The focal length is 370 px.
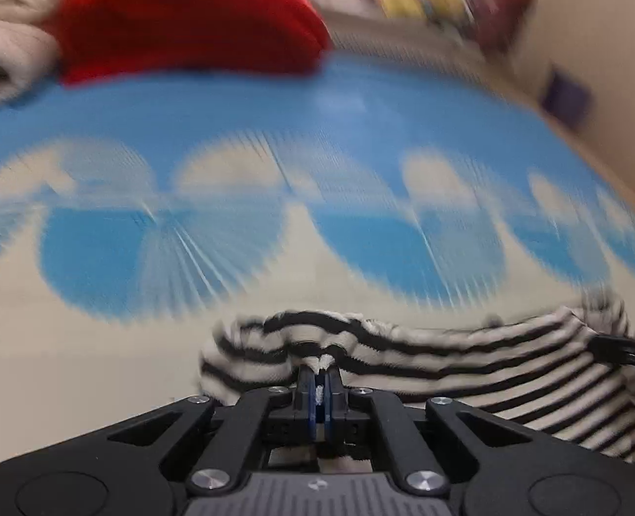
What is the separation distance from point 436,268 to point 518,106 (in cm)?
111.2

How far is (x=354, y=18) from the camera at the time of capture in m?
1.104

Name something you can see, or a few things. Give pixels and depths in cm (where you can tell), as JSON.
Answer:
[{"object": "black-and-white striped knit garment", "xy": [430, 355]}, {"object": "folded red knit", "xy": [185, 16], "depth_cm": 55.6}, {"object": "bed cover", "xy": [342, 119], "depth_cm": 63.2}]

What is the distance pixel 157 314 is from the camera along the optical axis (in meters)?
0.278

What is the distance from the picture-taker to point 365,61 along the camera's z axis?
1.005 metres

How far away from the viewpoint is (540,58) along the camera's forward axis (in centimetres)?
119.4

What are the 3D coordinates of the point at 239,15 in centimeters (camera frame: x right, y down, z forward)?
(-15.0, -47.0, 58.6)

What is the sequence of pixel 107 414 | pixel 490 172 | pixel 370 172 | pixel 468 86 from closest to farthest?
1. pixel 107 414
2. pixel 370 172
3. pixel 490 172
4. pixel 468 86

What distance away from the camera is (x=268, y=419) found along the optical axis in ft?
0.302

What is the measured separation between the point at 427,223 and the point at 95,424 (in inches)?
16.54

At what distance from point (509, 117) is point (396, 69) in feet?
1.248

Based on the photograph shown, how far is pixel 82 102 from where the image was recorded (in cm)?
52.7

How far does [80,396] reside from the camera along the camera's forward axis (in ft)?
0.697

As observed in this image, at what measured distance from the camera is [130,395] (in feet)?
0.739

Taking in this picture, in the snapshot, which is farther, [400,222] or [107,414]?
[400,222]

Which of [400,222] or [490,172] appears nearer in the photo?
[400,222]

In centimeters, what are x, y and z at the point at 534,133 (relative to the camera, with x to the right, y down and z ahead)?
(65.6, -39.2, 93.7)

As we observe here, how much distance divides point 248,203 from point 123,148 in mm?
213
